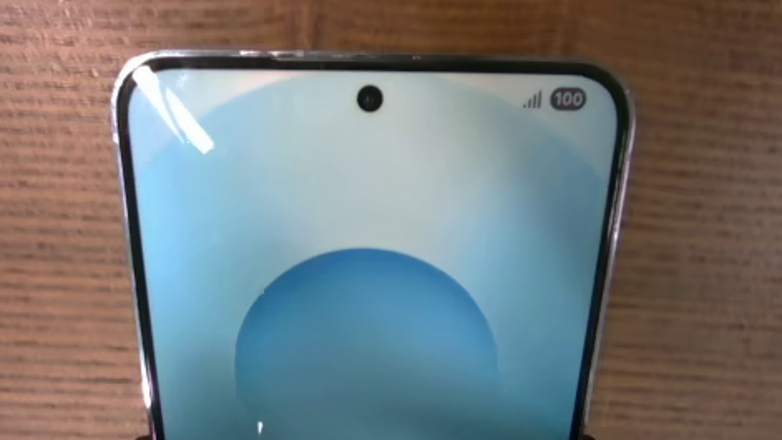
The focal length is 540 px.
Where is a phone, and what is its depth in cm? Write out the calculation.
Position in the image: (372, 196)
Edge pixels: (136, 312), (601, 312)
Size in pixels = 601 − 136 = 465 px
True size ≈ 7.0 cm
Distance = focal length × true size / size in pixels = 540 × 7.0 / 465 = 8.1 cm
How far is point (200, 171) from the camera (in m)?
0.07
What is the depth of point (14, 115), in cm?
8.0
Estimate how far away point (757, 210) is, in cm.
8.4
